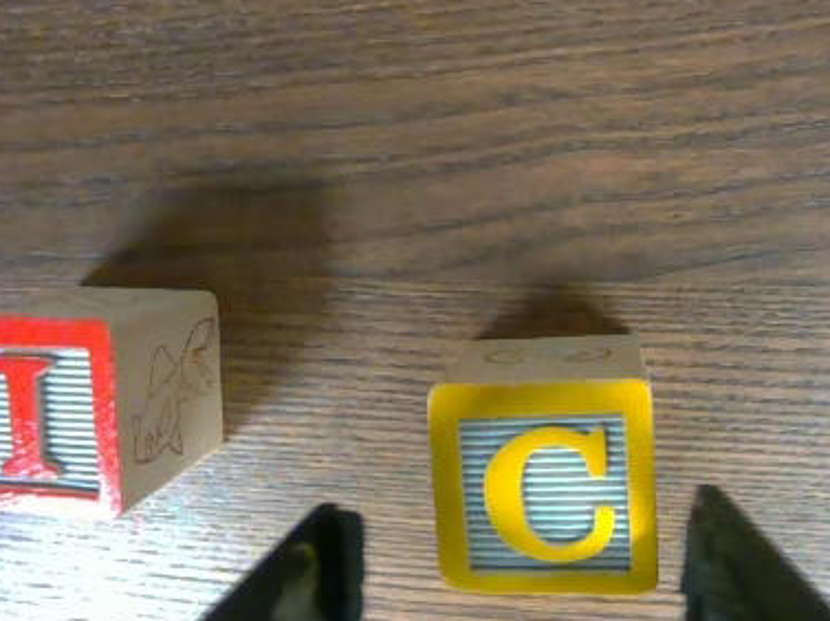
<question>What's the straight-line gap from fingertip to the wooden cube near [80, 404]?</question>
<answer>~63 millimeters</answer>
